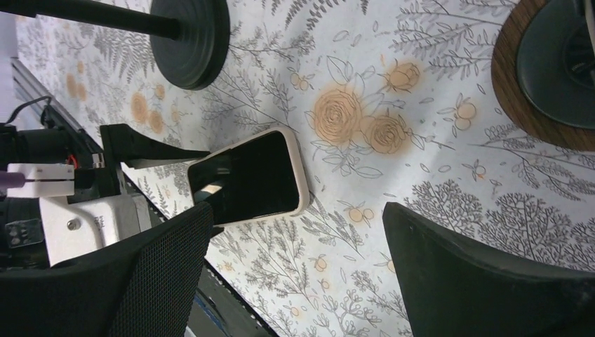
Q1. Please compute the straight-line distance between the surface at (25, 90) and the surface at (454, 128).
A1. around 0.838 metres

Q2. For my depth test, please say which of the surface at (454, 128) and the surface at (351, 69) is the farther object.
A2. the surface at (351, 69)

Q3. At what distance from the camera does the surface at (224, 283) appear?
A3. around 0.359 metres

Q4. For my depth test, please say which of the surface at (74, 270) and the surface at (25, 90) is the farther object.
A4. the surface at (25, 90)

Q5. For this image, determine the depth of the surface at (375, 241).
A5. around 0.233 metres

